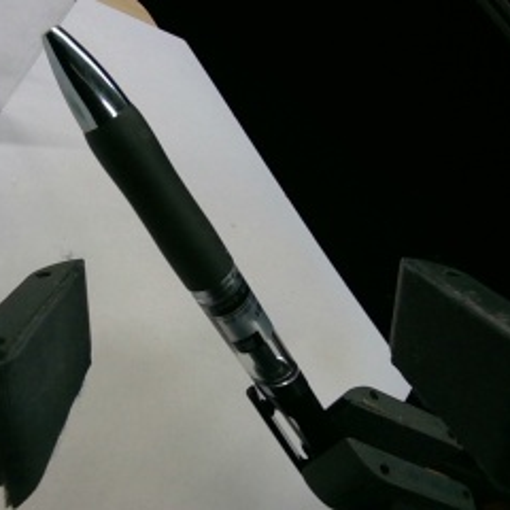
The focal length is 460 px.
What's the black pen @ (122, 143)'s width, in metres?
0.011 metres
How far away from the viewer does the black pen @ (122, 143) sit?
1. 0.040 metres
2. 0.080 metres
2.
